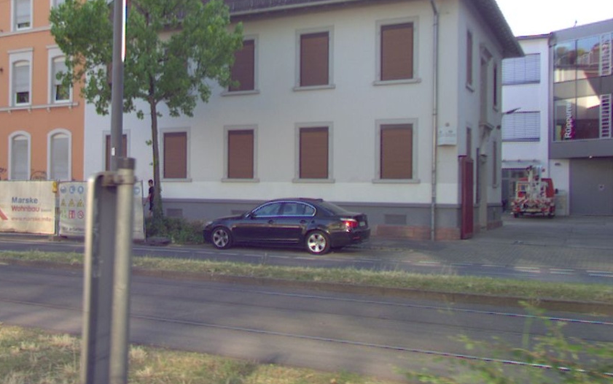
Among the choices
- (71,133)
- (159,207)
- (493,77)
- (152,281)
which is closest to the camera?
(152,281)

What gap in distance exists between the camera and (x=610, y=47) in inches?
1931

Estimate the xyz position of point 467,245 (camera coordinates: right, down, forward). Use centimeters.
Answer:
(482, 159, 2428)

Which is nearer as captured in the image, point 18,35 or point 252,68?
point 252,68

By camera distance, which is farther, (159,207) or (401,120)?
(401,120)

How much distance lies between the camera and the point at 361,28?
1008 inches

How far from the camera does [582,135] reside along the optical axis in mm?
53507

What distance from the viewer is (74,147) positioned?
29.7 metres

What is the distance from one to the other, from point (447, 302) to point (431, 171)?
45.5 ft

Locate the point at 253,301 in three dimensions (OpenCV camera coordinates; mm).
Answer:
(-804, 1578, 10908)

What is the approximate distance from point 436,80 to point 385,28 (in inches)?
96.5

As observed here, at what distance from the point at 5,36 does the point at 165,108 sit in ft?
30.8

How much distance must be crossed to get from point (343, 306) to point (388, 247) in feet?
40.9

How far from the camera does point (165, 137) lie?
28.2 meters

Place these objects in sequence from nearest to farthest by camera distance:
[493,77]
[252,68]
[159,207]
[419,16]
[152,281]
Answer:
[152,281], [159,207], [419,16], [252,68], [493,77]

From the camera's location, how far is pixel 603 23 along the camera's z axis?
49.4 meters

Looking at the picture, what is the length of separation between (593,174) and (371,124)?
30463 mm

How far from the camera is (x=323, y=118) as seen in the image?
26011 mm

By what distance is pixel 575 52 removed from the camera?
2121 inches

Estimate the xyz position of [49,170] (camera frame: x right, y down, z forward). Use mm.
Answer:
(-11062, -905, 30174)

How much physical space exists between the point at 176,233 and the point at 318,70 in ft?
25.8

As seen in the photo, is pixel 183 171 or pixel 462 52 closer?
pixel 462 52

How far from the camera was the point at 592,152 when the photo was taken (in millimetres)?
49960
